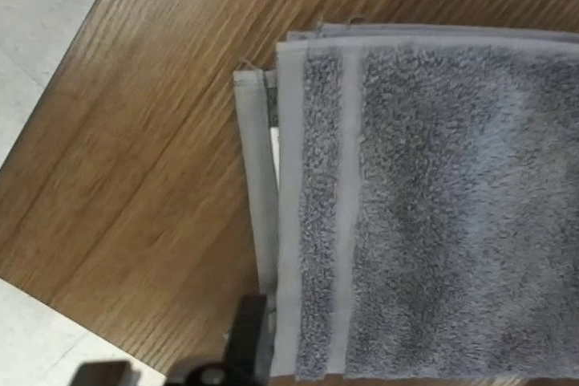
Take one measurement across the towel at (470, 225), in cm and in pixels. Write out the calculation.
Physical span ≈ 17.5 cm
Edge pixels: (467, 376), (474, 28)
Span in pixels = √((474 − 467)² + (376 − 28)²) = 348 px
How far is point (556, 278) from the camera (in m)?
0.293
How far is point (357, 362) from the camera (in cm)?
32.1
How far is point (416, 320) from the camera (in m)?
0.308
